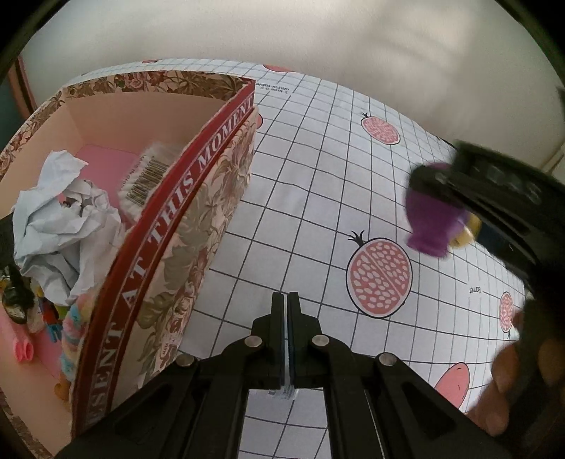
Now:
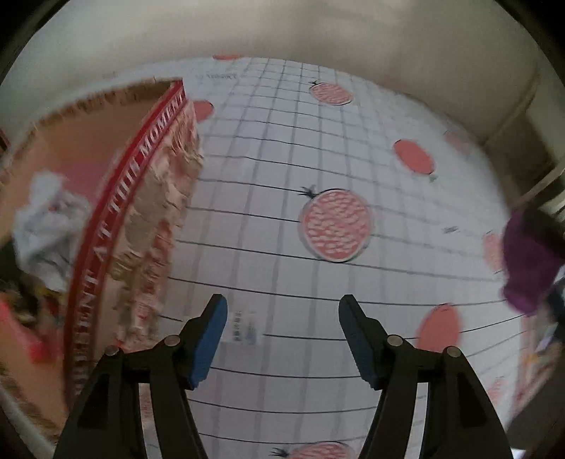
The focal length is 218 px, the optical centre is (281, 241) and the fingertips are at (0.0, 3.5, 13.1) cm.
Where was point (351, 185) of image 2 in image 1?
[397, 236]
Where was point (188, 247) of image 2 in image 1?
[223, 279]
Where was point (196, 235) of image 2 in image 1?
[234, 267]
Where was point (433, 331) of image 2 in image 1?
[446, 387]
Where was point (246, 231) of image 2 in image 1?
[291, 272]
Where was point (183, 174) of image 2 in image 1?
[231, 194]
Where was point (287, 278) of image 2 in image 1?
[327, 330]
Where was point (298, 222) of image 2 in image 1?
[345, 271]
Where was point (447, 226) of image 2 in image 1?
[473, 286]
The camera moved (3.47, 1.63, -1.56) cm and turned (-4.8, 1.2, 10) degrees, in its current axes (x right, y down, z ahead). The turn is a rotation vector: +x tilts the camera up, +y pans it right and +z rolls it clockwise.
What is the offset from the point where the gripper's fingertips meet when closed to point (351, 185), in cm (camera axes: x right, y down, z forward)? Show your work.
In image 1: (397, 236)
Lens distortion: too large to triangulate
Estimated depth ≈ 20.7 cm
Right of the camera ≈ 7.1 cm
Down from the camera ≈ -5.7 cm
From the fingertips = (right, down, depth) - fingertips = (7.1, -5.7, 20.7) - (0.0, 3.5, 13.1) = (7.1, -9.2, 7.6) cm
Would the fingertips close on that exact spot? no
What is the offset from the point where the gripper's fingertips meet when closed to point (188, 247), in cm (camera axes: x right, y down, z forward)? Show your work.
In image 1: (223, 279)
Lens distortion: too large to triangulate
Estimated depth ≈ 16.6 cm
Right of the camera ≈ -7.6 cm
Down from the camera ≈ 0.5 cm
From the fingertips = (right, down, depth) - fingertips = (-7.6, 0.5, 16.6) - (0.0, 3.5, 13.1) = (-7.6, -3.0, 3.5) cm
Would the fingertips close on that exact spot? no
